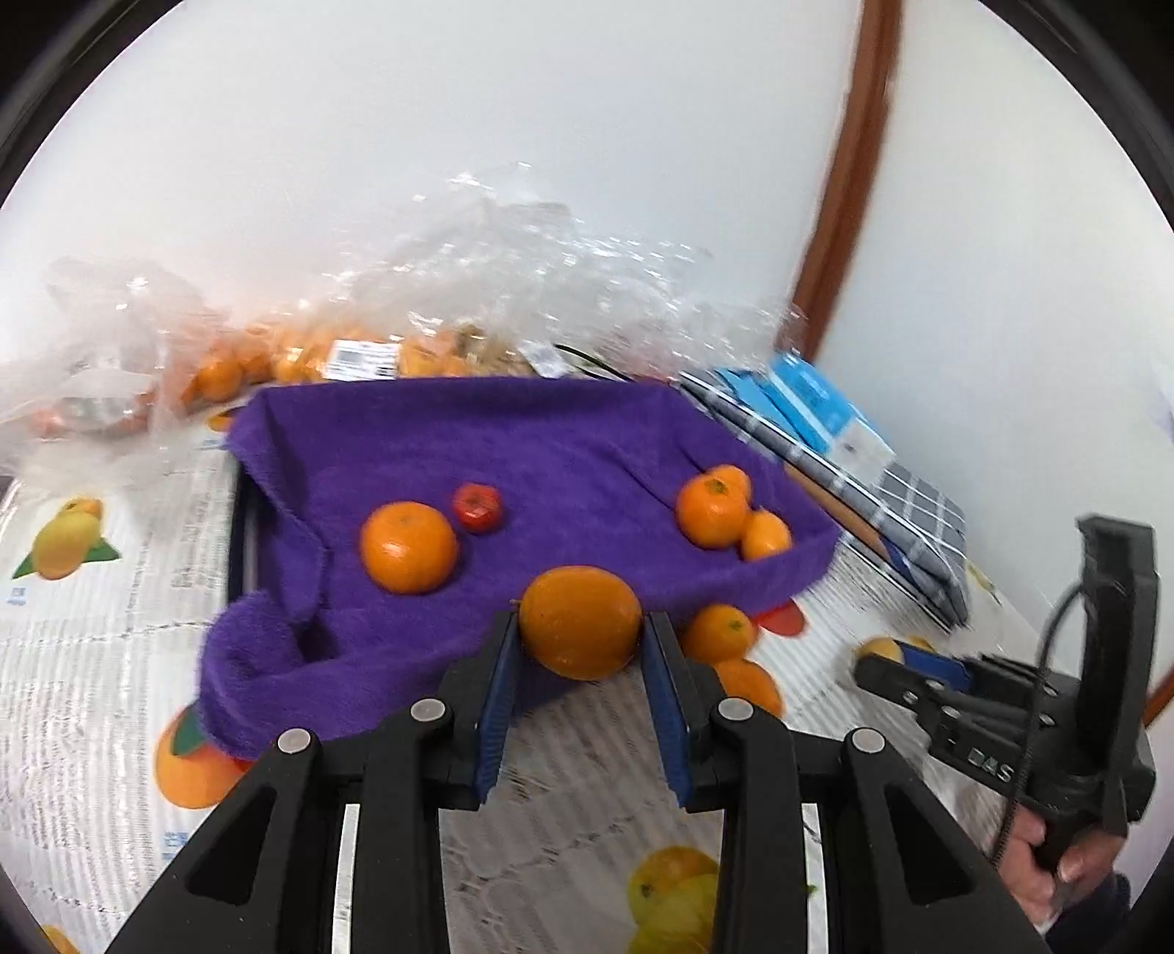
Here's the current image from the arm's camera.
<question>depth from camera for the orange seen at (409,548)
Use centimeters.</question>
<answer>That's 16.8 cm.</answer>
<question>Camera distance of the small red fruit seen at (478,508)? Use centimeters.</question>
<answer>Close to 21.1 cm.</answer>
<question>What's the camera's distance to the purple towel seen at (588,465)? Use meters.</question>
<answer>Looks like 0.304 m.</answer>
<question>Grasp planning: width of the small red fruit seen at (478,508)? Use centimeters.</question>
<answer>2.4 cm or so.</answer>
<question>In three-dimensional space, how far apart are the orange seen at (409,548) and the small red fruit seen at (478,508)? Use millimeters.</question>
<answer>About 49 mm apart.</answer>
